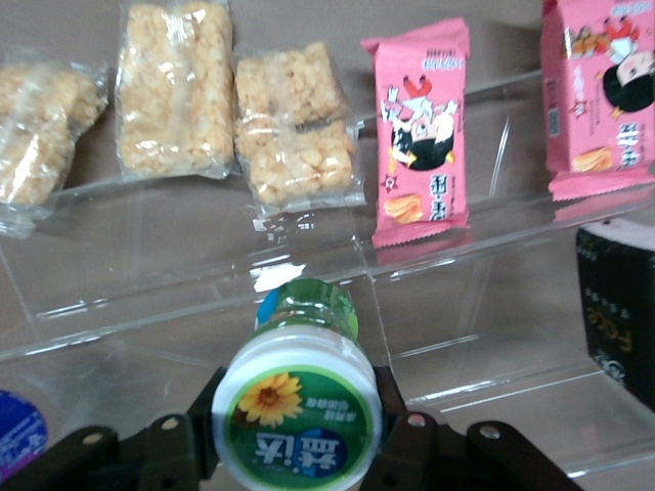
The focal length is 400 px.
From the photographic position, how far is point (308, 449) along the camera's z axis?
0.398 feet

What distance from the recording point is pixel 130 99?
24.3cm

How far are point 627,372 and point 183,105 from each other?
270 mm

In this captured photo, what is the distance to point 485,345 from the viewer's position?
0.995ft

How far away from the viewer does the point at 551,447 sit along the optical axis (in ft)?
1.050

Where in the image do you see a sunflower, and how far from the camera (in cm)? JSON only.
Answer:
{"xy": [297, 411], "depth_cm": 11.8}

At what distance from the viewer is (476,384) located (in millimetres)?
309

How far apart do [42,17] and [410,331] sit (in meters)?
0.333

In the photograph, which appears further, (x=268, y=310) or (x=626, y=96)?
(x=626, y=96)

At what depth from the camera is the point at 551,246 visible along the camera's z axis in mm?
290

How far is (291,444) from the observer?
0.121 metres

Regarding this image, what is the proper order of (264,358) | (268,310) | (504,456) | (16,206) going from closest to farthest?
1. (504,456)
2. (264,358)
3. (268,310)
4. (16,206)

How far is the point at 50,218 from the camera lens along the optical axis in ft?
0.914

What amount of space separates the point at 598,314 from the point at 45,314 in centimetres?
35.7

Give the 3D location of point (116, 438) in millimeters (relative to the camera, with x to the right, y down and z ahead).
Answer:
(-57, 51, 103)

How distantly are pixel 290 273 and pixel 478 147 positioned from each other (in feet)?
0.529

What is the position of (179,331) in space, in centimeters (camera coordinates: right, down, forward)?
(-11.4, 6.4, 29.4)

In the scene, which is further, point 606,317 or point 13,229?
point 13,229
